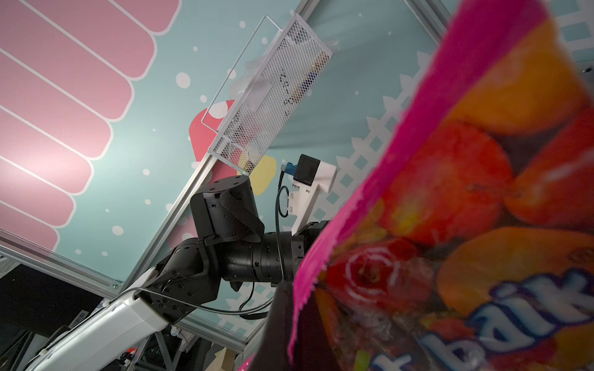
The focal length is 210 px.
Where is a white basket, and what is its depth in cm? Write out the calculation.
Location: (298, 56)
Edge pixels: (218, 159), (317, 37)
Apparent span = sqrt((317 - 218)^2 + (159 - 37)^2) = 157 px
Physical span ≈ 24.5 cm
Distance = focal length * physical span / apparent span = 210 * 24.5 / 157 = 32.8 cm
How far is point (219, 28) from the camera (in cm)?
44.2
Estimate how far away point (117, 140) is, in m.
0.489
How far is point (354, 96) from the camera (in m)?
0.516
